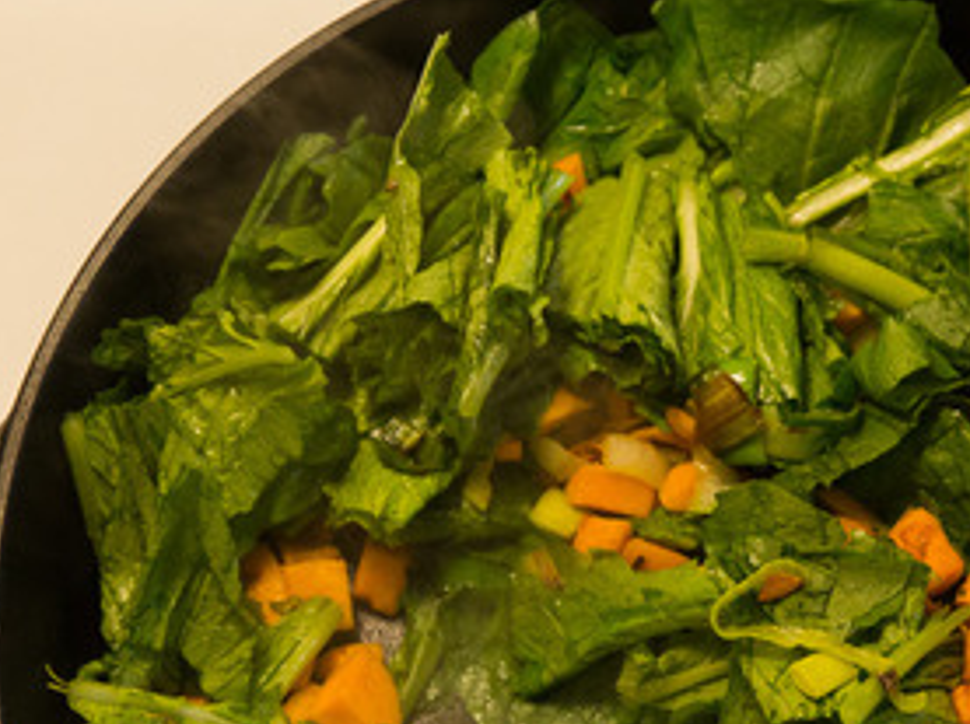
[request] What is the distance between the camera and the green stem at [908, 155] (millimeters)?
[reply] I'd estimate 586 millimeters.
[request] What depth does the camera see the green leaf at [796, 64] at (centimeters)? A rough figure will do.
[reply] Looks like 58 centimeters.
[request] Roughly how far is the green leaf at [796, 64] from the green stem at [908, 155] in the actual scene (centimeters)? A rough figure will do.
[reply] ~3 centimeters
